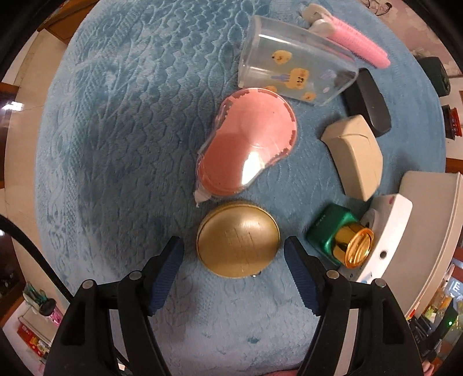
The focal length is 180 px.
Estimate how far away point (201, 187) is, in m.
0.099
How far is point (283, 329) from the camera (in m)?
0.152
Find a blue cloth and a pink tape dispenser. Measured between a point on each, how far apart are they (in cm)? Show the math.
Blue cloth: pixel (116, 130), depth: about 9.4 cm
Pink tape dispenser: pixel (245, 142), depth: about 9.4 cm
Gap across the image: about 8.5 cm
Depth gap = 9.4 - 9.4 = 0.0 cm
Total distance = sqrt(gap across the image^2 + depth gap^2) = sqrt(8.5^2 + 0.0^2) = 8.5 cm
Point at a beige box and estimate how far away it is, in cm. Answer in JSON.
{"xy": [354, 156], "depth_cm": 9.8}
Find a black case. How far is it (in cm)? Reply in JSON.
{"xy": [367, 101], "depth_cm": 9.5}
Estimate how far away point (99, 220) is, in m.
0.103
